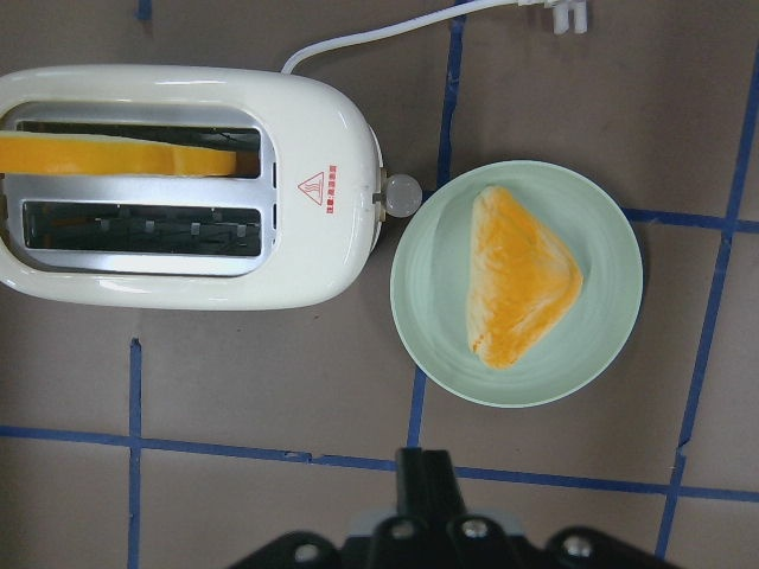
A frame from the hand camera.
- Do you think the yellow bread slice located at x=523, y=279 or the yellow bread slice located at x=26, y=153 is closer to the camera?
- The yellow bread slice located at x=26, y=153 is nearer the lens.
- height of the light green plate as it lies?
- Its top is 0.020 m up.
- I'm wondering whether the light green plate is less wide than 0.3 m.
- Yes
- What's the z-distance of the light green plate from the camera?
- The light green plate sits about 0.451 m away.
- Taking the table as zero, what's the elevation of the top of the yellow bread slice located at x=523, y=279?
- Its top is 0.048 m up.
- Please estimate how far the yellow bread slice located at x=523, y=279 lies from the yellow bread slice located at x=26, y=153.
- 0.314 m
